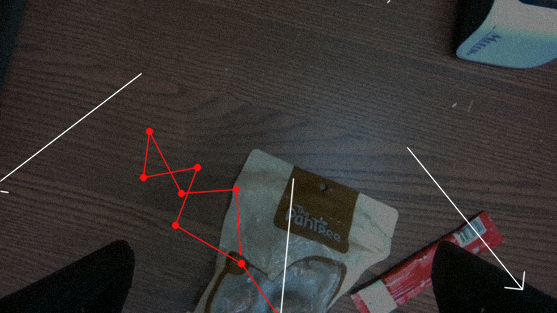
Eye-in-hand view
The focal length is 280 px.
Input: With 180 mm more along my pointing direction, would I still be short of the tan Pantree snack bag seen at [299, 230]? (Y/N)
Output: N
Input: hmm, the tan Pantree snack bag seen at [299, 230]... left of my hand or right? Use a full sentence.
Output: The side of the gripper that the tan Pantree snack bag seen at [299, 230] is on is the right.
